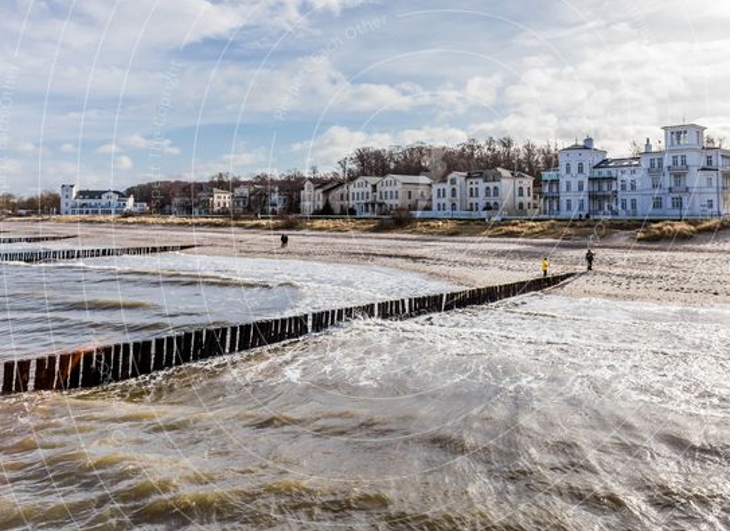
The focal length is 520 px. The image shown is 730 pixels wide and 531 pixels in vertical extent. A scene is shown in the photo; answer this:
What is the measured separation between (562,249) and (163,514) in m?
36.7

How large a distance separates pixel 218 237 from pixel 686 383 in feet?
216

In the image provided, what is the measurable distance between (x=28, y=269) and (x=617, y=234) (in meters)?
44.6

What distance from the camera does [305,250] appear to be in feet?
155

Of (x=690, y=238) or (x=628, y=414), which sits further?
(x=690, y=238)

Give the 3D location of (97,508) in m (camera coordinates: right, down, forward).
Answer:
(-2.90, 2.65, 6.49)

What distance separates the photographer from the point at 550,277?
23790 mm

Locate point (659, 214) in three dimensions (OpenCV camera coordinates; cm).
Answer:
(3189, -545, 5278)

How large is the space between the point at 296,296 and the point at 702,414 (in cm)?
1724

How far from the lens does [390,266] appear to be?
3402 cm

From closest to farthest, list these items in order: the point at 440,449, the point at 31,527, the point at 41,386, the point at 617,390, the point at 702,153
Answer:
the point at 31,527
the point at 440,449
the point at 617,390
the point at 41,386
the point at 702,153

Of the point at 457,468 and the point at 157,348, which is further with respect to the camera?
the point at 157,348

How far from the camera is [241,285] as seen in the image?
27.1 m

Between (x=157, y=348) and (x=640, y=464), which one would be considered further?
(x=157, y=348)

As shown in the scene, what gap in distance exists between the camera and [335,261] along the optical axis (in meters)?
37.8

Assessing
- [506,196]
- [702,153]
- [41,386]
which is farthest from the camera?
[506,196]

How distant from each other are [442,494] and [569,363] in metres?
6.30

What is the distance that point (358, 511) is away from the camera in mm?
6045

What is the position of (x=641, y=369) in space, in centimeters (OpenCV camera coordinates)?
(588, 220, 1067)

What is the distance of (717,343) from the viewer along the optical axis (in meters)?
12.5

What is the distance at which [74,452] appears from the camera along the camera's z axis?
8.18m

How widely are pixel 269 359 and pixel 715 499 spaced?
984 cm

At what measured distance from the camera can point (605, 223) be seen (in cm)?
4733
